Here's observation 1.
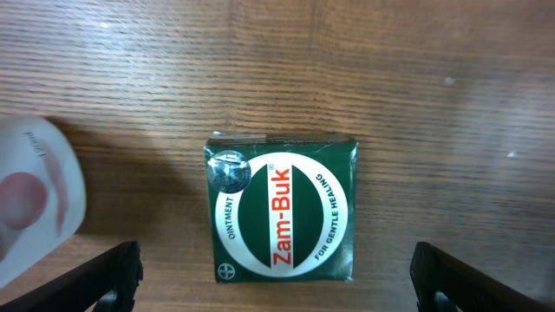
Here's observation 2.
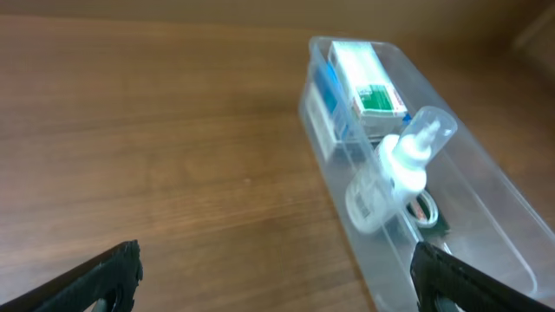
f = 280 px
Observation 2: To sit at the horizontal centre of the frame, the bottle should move left.
